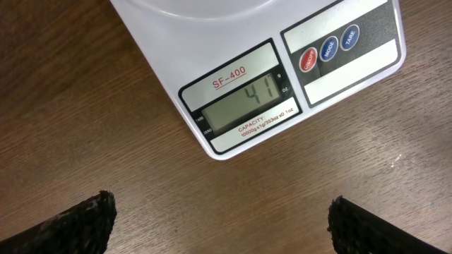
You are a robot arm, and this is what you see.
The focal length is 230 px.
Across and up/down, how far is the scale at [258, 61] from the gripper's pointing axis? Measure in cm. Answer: right 2.1, then up 4.6
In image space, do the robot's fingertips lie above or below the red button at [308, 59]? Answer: below
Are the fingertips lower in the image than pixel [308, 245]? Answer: no
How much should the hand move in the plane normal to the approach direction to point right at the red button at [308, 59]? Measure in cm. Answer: right 5.3, then up 4.7
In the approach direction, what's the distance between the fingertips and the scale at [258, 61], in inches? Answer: 3.1
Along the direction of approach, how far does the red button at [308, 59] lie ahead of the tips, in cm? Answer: 8.1
